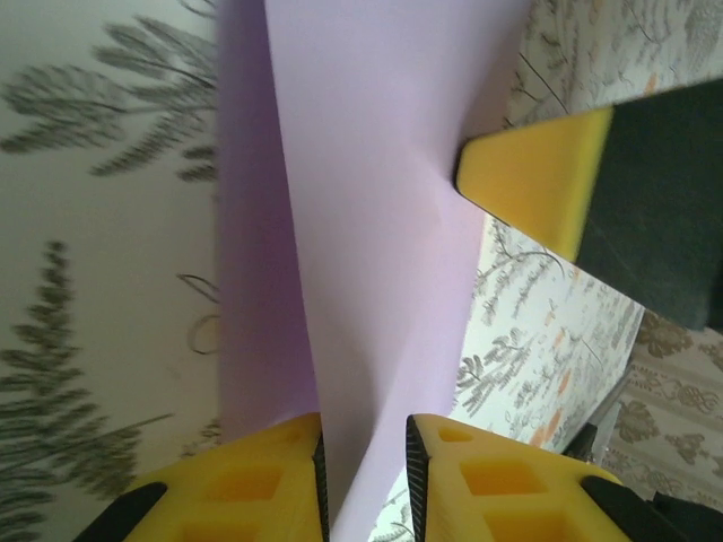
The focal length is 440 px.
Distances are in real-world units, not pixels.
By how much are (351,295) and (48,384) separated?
0.202ft

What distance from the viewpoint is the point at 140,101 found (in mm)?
62

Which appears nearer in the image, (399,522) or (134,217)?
(134,217)

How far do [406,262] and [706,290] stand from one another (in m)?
0.069

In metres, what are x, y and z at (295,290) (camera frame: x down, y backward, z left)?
(0.004, -0.095, 0.015)

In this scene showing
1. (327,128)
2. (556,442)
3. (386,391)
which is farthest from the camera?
(556,442)

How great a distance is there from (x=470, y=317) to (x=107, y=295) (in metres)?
0.127

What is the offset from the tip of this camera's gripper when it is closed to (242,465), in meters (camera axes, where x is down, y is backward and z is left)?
(-0.003, 0.023, 0.022)

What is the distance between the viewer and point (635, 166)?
95 millimetres

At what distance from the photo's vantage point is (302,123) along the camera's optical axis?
82 mm

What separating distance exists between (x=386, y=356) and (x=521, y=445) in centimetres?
5.6

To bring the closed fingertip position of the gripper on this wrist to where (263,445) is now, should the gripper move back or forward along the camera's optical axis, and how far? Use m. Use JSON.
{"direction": "back", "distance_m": 0.018}

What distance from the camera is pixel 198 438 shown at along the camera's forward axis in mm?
87

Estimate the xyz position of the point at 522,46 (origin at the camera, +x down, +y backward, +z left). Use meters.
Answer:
(-0.071, -0.138, -0.050)

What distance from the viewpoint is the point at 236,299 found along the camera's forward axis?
0.276 ft

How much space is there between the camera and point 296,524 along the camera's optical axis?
6.1 centimetres

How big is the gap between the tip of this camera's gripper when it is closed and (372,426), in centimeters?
3.7

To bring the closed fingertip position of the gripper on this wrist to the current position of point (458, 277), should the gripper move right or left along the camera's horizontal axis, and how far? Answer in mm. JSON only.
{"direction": "right", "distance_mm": 29}

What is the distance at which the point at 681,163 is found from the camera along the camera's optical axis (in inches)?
3.65

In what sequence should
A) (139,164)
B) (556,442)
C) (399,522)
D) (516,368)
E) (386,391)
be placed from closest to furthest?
(139,164) → (386,391) → (399,522) → (516,368) → (556,442)

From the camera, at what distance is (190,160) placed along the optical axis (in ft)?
0.229

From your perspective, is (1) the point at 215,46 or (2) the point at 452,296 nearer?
(1) the point at 215,46

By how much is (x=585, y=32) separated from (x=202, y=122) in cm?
16.8

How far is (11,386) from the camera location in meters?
0.060

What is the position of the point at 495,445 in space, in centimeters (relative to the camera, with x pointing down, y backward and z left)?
(2.9, -7.4, -2.2)

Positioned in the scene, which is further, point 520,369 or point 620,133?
point 520,369
